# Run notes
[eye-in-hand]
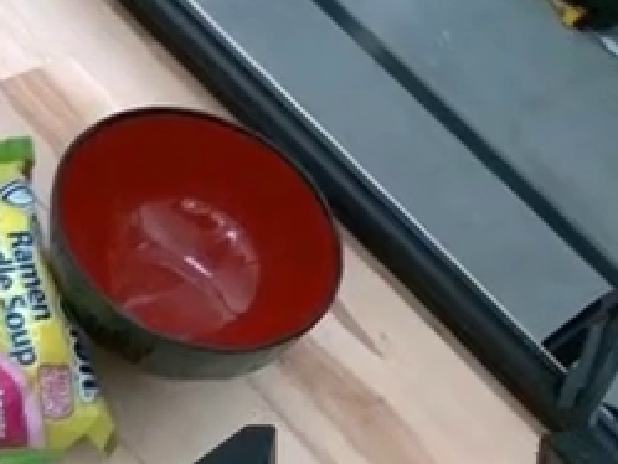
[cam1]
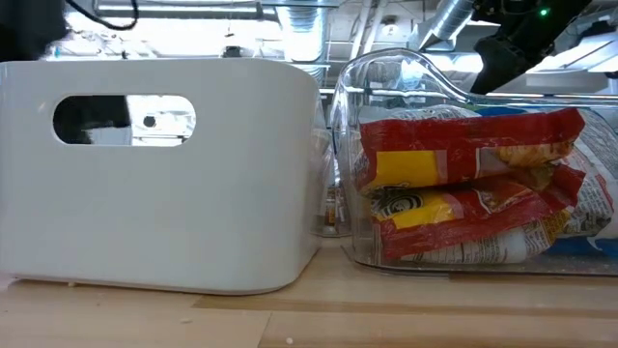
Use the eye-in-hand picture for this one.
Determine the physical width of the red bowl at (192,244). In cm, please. Maybe 11.6 cm.
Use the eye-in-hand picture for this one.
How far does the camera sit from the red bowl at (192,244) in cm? Roughly 33.7 cm from the viewpoint.
